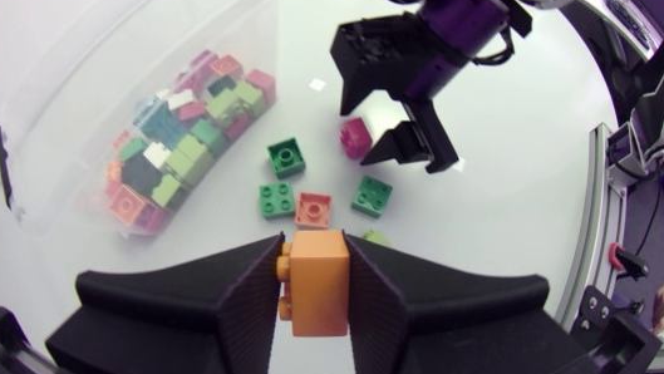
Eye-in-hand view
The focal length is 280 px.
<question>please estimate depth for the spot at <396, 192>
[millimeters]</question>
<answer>Looks like 296 millimeters.</answer>
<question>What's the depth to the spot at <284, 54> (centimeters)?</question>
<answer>The spot at <284, 54> sits about 35.3 centimeters away.</answer>
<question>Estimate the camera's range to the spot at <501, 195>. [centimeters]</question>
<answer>It's 29.8 centimeters away.</answer>
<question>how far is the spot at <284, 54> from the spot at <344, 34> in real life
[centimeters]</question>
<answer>It's about 21.6 centimeters.</answer>
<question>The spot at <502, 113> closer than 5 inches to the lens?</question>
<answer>nope</answer>
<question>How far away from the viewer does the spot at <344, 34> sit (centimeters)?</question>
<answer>Somewhere near 16.7 centimeters.</answer>
